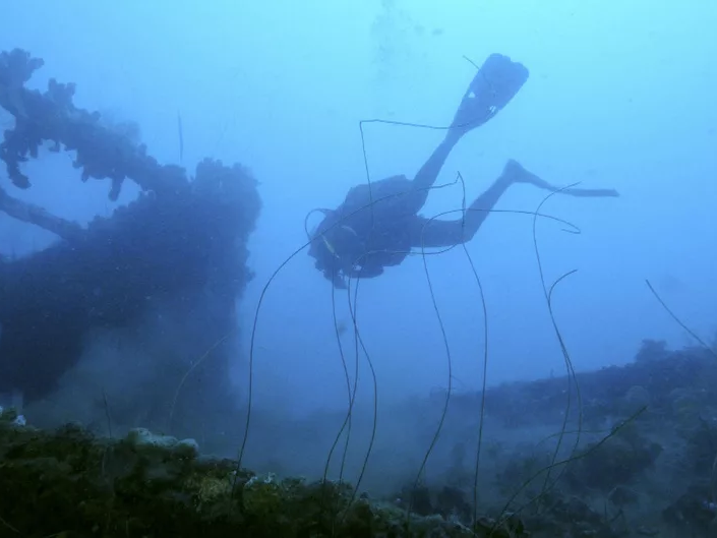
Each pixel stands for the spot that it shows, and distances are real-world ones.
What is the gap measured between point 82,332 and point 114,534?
7984mm

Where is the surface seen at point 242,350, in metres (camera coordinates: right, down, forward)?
(-3.22, 2.25, 13.59)

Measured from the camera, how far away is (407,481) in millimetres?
6029

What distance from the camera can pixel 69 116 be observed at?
34.3ft

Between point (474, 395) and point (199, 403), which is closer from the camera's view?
point (199, 403)

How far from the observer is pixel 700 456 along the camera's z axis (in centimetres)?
519

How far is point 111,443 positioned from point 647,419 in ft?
21.9

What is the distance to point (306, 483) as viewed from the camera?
2217 millimetres

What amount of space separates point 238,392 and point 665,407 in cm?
828

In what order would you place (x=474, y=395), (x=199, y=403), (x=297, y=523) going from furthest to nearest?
(x=474, y=395) > (x=199, y=403) > (x=297, y=523)

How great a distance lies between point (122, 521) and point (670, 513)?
14.4ft

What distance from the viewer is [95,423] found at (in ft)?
24.1

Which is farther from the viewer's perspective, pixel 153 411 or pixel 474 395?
pixel 474 395

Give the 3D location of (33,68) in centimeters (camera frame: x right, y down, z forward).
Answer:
(-712, -438, 1043)

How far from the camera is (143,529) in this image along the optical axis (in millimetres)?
1963

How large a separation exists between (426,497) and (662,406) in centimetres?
435

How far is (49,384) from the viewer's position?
27.5 ft

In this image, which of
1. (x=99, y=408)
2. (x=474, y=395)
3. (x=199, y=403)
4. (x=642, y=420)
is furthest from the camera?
(x=474, y=395)

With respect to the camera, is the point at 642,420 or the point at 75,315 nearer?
the point at 642,420

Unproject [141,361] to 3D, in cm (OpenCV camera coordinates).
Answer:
(-420, 179, 939)

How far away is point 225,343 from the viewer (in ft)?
36.9

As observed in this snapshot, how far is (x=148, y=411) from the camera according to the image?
891cm

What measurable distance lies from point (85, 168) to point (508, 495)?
35.1ft
